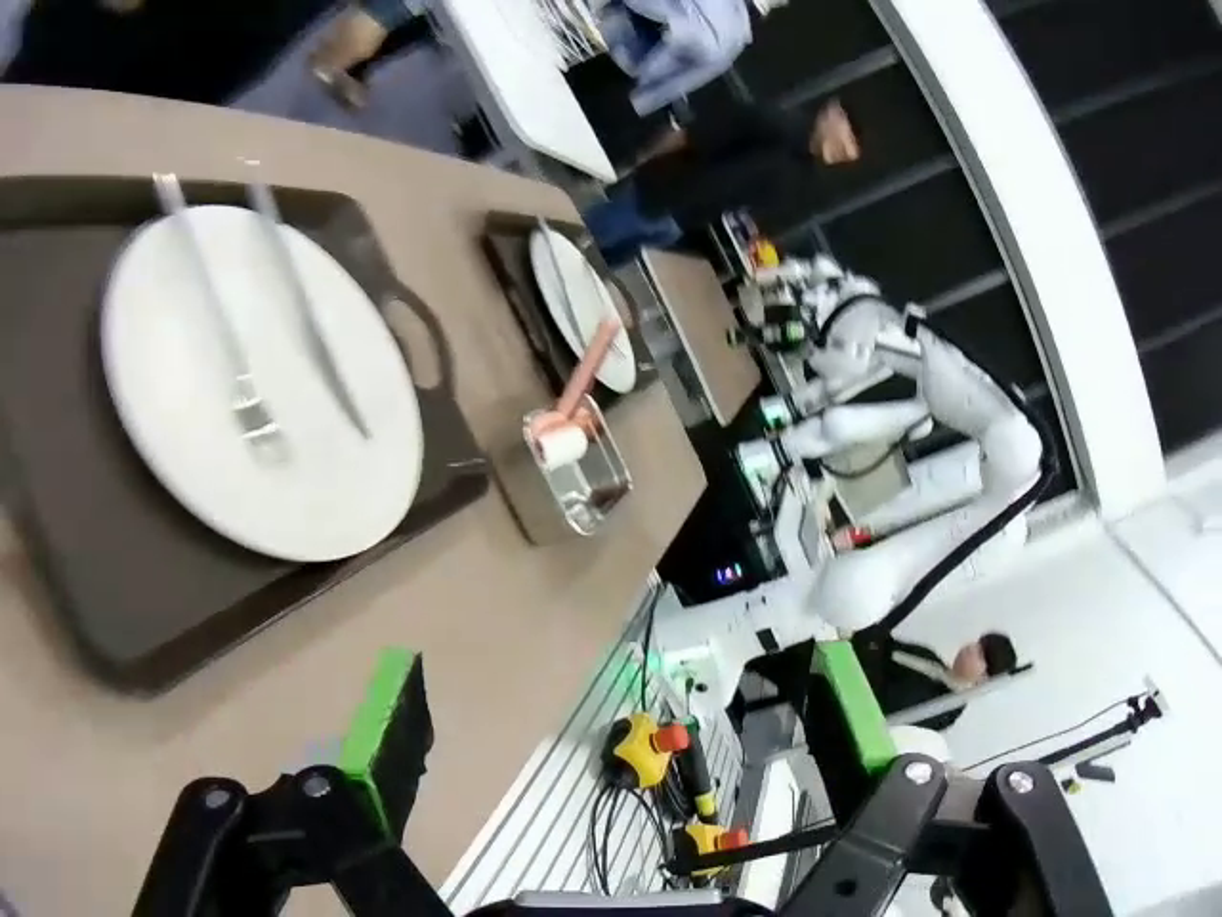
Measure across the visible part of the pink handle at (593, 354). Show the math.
Real span ≈ 10.5 cm
Endpoints: (563, 415), (611, 319)
Span in pixels = √((611 − 563)² + (415 − 319)²) = 107 px
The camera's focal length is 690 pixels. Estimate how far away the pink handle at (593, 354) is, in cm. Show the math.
Depth = focal length × real span / span in pixels = 690 × 10.5 / 107 = 67.7 cm
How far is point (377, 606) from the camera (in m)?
0.45
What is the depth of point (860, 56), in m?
4.12
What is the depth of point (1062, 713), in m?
2.57
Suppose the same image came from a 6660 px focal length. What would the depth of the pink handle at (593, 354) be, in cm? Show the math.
Depth = focal length × real span / span in pixels = 6660 × 10.5 / 107 = 653.6 cm
